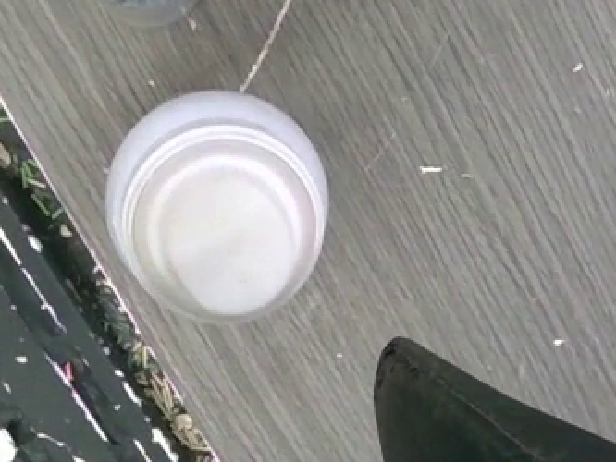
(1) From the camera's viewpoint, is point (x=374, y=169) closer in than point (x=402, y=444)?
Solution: No
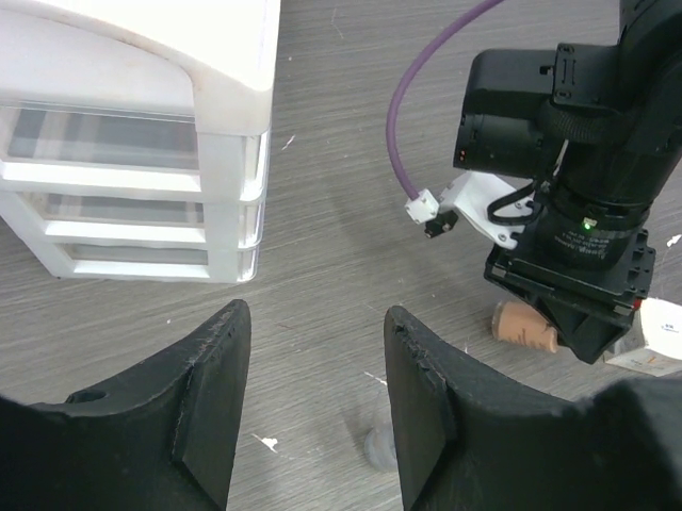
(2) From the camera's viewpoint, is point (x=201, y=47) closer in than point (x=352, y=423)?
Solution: Yes
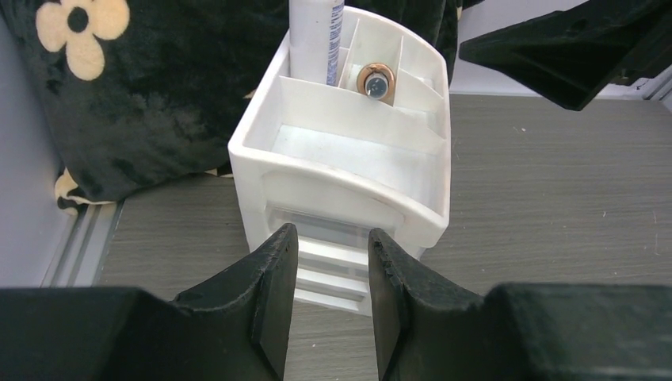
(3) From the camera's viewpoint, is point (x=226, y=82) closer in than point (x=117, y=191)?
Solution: Yes
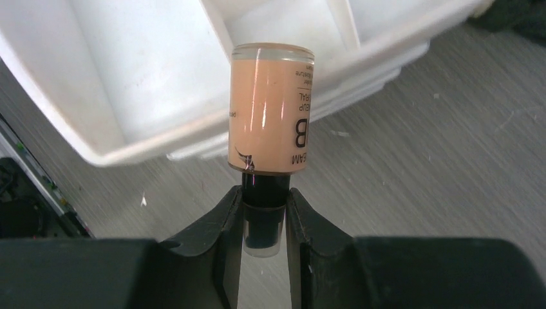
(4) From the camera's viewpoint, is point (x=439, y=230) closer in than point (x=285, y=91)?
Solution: No
